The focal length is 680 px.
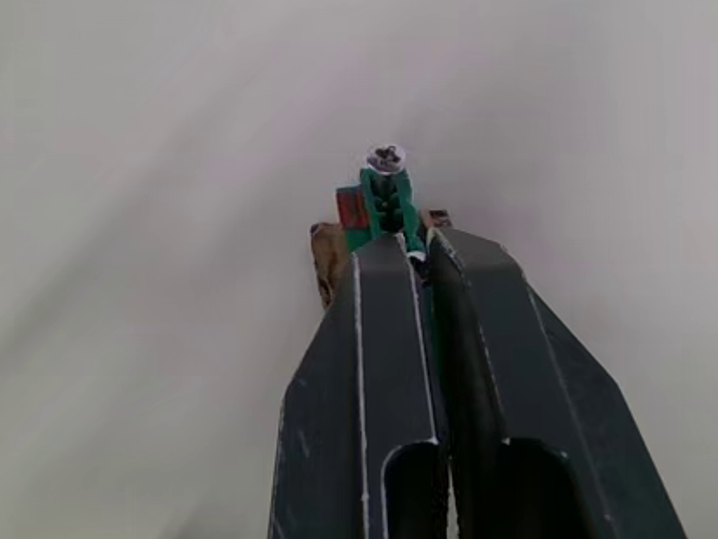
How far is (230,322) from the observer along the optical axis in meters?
0.125

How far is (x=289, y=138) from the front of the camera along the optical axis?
0.146 metres

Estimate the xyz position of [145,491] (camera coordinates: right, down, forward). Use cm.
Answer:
(-3.4, 3.6, 11.1)

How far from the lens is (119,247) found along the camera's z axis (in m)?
0.133

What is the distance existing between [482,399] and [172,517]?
0.217 feet

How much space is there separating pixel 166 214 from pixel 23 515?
5.9cm

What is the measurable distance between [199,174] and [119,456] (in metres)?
0.058

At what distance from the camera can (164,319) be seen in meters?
0.125

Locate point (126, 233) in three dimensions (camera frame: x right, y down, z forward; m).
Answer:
(-0.046, -0.007, 0.135)

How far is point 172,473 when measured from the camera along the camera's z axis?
113mm

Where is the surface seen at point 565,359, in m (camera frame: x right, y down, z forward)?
(0.020, 0.009, 0.068)

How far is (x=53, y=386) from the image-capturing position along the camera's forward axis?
0.119 metres

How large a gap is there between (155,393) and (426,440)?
0.233 ft

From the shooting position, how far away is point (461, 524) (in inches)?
2.81

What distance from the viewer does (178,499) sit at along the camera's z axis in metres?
0.111

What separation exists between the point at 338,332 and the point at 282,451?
14mm

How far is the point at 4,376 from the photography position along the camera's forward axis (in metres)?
0.121
